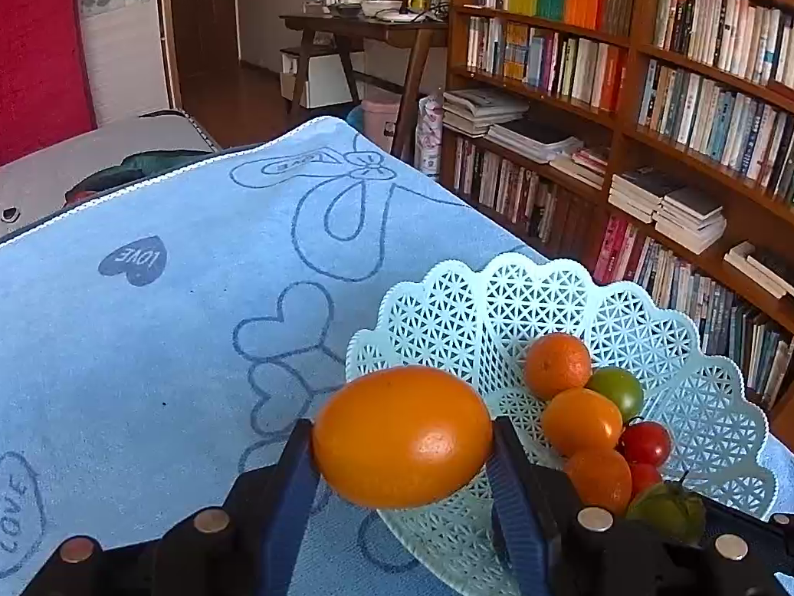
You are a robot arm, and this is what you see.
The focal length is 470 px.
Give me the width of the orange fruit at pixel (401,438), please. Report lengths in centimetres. 4.3 cm, roughly.
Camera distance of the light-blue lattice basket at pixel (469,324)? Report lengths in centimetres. 27.2 cm or so.
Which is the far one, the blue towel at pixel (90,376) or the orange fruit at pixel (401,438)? the blue towel
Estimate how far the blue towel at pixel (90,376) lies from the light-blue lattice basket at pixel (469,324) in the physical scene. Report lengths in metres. The distance is about 0.248 m.
